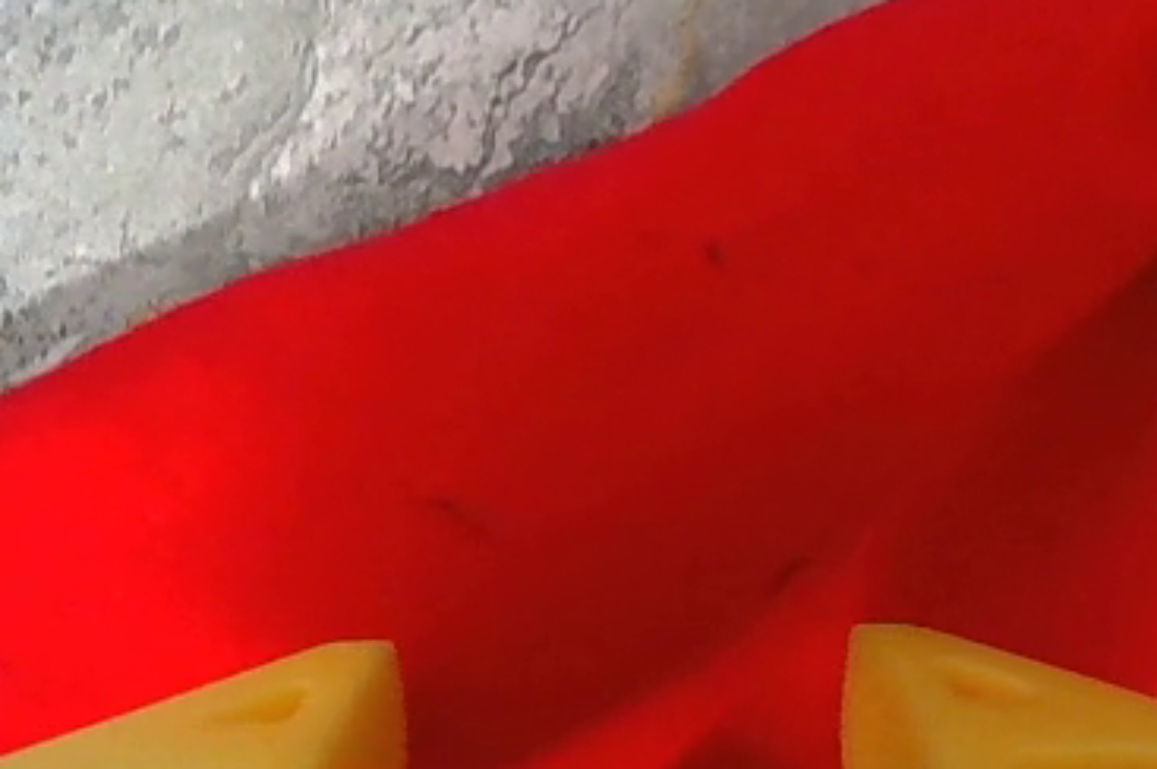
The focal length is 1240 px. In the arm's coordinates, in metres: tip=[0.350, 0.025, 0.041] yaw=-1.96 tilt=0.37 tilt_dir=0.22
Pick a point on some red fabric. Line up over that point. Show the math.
Red fabric: at (1127, 310)
Spot straight below the gripper: (646, 636)
Error right in the image ≈ 0.036 m
Error up in the image ≈ 0.028 m
Image right, in the arm's axes = (cos(yaw), sin(yaw)) = (cos(-1.96), sin(-1.96)) = (-0.379, -0.925)
Image up, in the arm's axes = (-sin(yaw), cos(yaw)) = (0.925, -0.379)
Move = error right * image right + error up * image up = 0.036 * (-0.379, -0.925) + 0.028 * (0.925, -0.379) = (0.012, -0.044) m
Target = tip + move = (0.350, 0.025) + (0.012, -0.044) = (0.362, -0.019) m
Distance to move = sqrt(0.012^2 + (-0.044)^2) = 0.046 m
Lined up before the move (within 0.02 m)? 0.046 >= 0.02, so no
